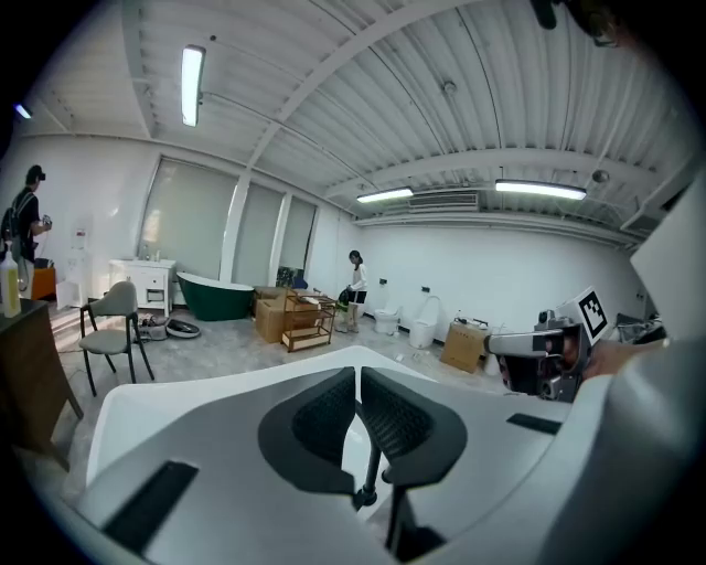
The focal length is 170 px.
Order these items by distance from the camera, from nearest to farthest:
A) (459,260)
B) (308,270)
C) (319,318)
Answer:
(319,318), (459,260), (308,270)

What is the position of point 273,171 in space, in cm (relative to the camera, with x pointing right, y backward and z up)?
(-162.4, -273.6, 221.0)

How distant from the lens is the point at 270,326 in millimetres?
2041

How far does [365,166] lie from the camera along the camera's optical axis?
2.508 meters

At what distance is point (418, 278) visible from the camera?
11.992ft

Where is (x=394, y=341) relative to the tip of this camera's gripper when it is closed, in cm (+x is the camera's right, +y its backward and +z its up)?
(74.4, -296.5, -107.2)

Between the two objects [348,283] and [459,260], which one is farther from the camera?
[348,283]

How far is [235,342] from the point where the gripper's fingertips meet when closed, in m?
2.431

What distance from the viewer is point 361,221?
4.309 meters

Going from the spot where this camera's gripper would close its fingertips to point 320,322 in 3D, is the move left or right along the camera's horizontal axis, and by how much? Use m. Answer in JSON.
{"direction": "left", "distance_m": 0.575}

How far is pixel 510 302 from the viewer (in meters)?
2.376

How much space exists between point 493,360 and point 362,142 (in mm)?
3797

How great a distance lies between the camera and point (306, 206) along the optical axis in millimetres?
3809

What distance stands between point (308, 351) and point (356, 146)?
9.878 ft

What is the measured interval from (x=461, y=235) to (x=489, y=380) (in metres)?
2.734

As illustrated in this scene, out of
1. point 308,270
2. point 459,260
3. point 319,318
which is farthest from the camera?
point 308,270

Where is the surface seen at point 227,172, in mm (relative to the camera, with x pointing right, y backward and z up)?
(-2449, -2388, 2130)

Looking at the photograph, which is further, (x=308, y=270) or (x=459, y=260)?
(x=308, y=270)

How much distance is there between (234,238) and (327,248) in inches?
86.13

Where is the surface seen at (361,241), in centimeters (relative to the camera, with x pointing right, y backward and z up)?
(17.7, -488.9, 126.4)

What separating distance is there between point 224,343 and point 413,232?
4.213 metres

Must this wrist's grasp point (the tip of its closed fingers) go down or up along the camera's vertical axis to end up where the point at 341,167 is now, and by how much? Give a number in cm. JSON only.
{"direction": "up", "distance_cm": 214.9}

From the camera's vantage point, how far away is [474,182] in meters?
2.110

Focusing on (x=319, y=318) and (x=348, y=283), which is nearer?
(x=319, y=318)

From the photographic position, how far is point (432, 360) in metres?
2.449

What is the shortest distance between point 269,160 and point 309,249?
84.99 inches

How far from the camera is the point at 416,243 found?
3.748m
